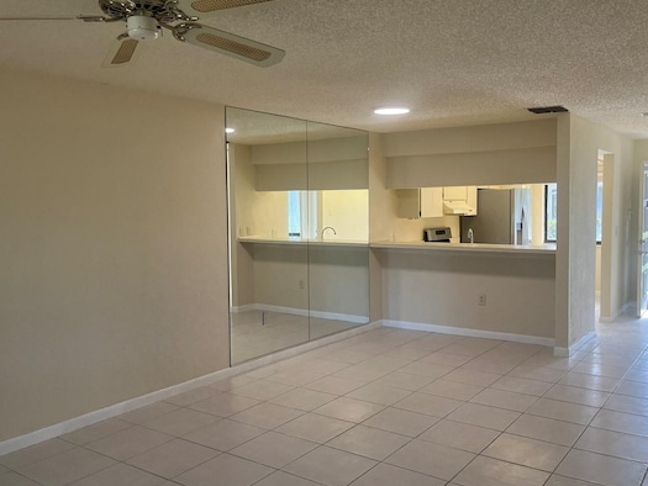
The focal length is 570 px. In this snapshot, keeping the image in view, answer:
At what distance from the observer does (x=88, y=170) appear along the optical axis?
3583mm

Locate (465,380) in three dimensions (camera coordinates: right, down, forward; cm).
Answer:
(111, 107, 448)

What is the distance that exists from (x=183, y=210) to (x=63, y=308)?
3.64 ft

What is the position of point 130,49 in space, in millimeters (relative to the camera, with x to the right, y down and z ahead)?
(-744, -742, 2192)

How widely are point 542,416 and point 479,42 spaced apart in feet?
7.86

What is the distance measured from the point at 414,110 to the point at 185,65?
2185mm

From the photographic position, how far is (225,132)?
4.50 meters

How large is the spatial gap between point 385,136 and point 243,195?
2267 mm

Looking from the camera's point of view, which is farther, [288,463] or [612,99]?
[612,99]

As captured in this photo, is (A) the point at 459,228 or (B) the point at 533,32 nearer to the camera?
(B) the point at 533,32

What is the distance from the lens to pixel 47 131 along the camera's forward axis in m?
3.37

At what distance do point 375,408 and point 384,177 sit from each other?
318cm

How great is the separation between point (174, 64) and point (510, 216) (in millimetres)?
5648

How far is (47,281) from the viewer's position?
11.2 ft

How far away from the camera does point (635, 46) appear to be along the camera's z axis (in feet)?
9.17

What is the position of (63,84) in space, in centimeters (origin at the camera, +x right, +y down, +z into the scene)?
(-157, -96, 344)

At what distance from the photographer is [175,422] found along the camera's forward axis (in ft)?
12.1

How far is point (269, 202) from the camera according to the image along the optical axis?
16.4 ft

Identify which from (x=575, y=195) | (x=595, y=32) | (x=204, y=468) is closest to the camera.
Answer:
(x=595, y=32)

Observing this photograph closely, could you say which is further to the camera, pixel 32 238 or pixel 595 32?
pixel 32 238

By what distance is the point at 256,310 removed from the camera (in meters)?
4.95

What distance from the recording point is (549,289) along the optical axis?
5507mm

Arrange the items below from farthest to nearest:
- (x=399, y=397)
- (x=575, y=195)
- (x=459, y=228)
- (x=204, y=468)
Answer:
1. (x=459, y=228)
2. (x=575, y=195)
3. (x=399, y=397)
4. (x=204, y=468)
